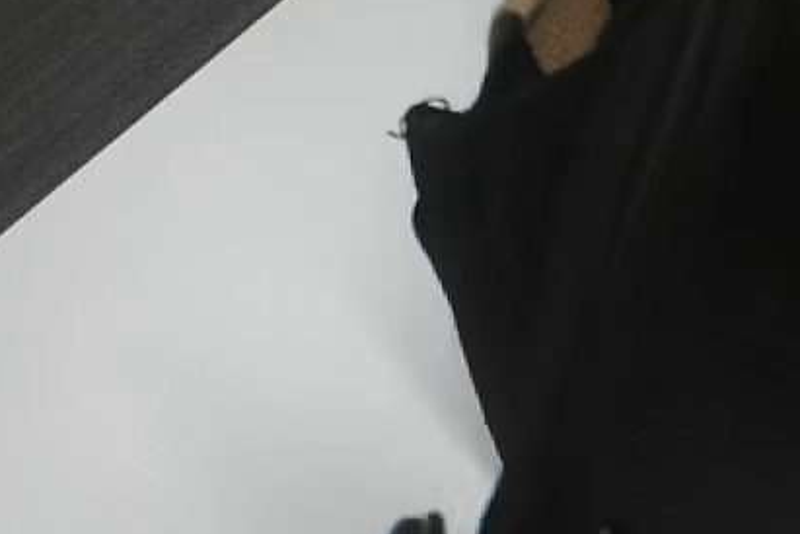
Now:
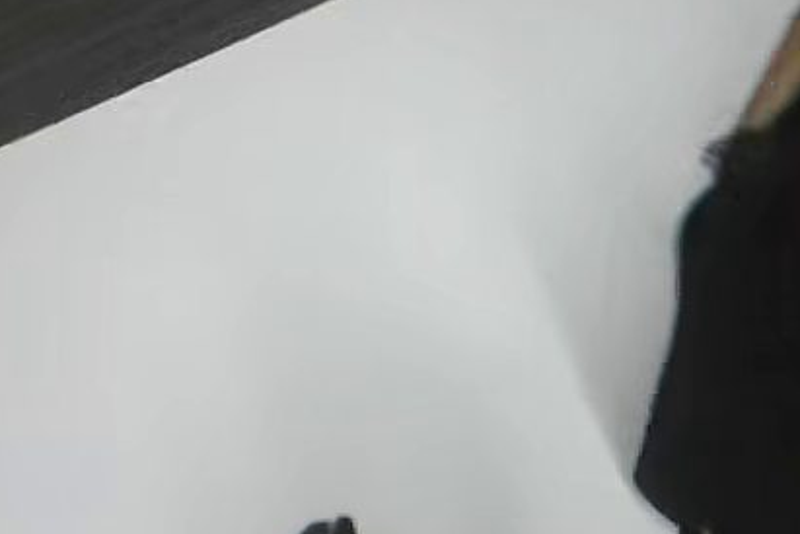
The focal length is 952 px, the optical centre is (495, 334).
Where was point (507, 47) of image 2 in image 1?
[269, 119]
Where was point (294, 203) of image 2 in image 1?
[98, 337]
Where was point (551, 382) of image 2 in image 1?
[400, 422]
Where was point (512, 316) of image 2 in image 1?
[345, 371]
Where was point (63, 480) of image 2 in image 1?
out of view
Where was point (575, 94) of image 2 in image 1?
[346, 141]
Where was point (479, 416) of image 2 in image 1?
[339, 480]
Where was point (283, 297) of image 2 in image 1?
[110, 433]
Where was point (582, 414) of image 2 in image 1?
[439, 441]
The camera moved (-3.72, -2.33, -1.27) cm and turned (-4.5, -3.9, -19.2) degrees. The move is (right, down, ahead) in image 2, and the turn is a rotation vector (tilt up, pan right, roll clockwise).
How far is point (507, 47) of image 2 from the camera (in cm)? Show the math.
Same point in image 1: (269, 119)
Lens distortion: small
Without the rotation = (269, 119) rotated by (4.5, 3.9, 19.2) degrees = (427, -10)
Parallax in x = 427 - 507 = -80 px
Pixels from centre = 427 - 495 = -68 px
Depth = (focal length * move right - pixels from centre * move ahead) / parallax = (952 * (-3.72) - (-68) * (-1.27)) / (-80) = (-3541.44 - 86.36) / (-80) = -3627.8 / (-80) = 45.3 cm
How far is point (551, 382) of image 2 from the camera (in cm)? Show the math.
Same point in image 1: (400, 422)
Lens distortion: small
Without the rotation = (400, 422) rotated by (4.5, 3.9, 19.2) degrees = (453, 323)
Parallax in x = 453 - 551 = -98 px
Pixels from centre = 453 - 495 = -42 px
Depth = (focal length * move right - pixels from centre * move ahead) / parallax = (952 * (-3.72) - (-42) * (-1.27)) / (-98) = (-3541.44 - 53.34) / (-98) = -3594.78 / (-98) = 36.7 cm
